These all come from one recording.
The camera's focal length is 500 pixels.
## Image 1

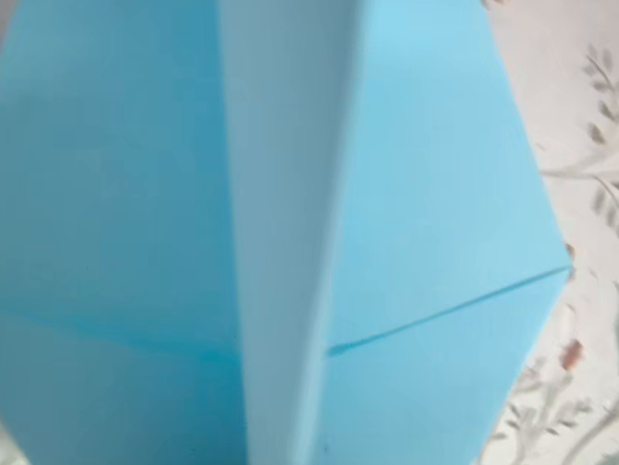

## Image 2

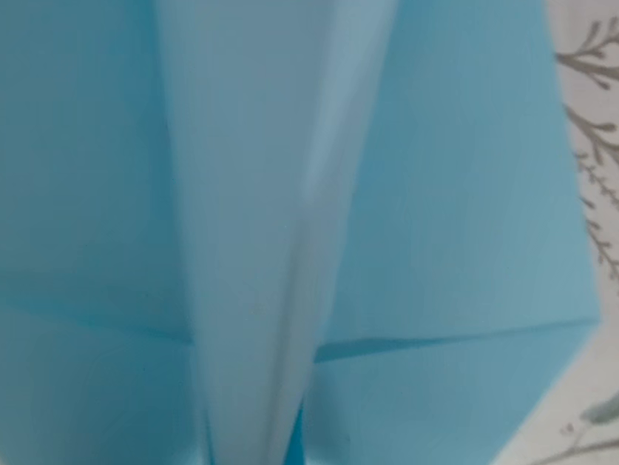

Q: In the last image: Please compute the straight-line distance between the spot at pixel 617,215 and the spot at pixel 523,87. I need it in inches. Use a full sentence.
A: The distance from the spot at pixel 617,215 to the spot at pixel 523,87 is 1.3 inches.
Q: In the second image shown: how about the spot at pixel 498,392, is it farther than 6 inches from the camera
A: No.
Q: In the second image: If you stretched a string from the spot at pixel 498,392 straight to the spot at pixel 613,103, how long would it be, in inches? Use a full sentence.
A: In the real scene, the spot at pixel 498,392 and the spot at pixel 613,103 are separated by 2.5 inches, point to point.
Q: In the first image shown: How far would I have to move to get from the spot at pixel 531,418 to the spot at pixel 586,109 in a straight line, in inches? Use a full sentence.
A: The distance of the spot at pixel 531,418 from the spot at pixel 586,109 is about 3.6 inches.
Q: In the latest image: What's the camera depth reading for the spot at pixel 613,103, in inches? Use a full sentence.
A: Measured from the camera, the spot at pixel 613,103 is 4.3 inches away.
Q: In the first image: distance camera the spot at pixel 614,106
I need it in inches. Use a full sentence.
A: The spot at pixel 614,106 appears at a camera distance of 6.2 inches.
